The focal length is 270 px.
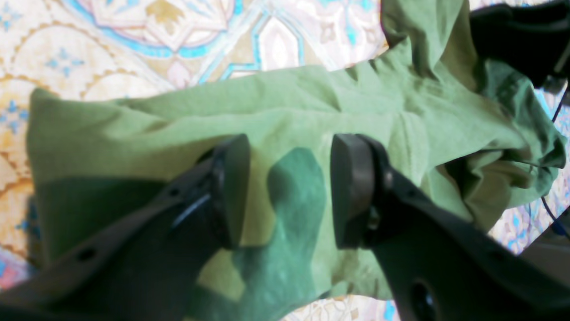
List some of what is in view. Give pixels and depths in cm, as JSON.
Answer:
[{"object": "t-shirt", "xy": [284, 116], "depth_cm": 13.8}]

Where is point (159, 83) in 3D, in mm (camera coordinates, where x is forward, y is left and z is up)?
(130, 58, 36)

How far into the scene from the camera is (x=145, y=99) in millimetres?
125

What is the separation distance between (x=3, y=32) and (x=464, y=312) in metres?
0.17

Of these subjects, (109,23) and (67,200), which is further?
(109,23)

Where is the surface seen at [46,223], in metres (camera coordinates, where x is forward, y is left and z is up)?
(0.102, 0.087, -0.023)

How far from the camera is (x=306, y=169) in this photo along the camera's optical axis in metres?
0.14

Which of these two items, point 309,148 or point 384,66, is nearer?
point 309,148

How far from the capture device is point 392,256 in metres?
0.08

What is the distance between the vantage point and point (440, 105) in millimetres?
200

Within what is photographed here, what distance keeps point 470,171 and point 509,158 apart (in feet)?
0.20

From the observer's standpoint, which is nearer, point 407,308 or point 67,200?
point 407,308

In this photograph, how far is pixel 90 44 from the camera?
118 mm

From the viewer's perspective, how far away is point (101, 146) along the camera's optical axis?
10.3 cm

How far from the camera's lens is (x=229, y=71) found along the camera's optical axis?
0.482 feet

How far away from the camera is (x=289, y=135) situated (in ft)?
0.45

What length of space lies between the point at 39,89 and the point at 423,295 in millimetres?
152

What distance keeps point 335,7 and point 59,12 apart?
0.15 metres
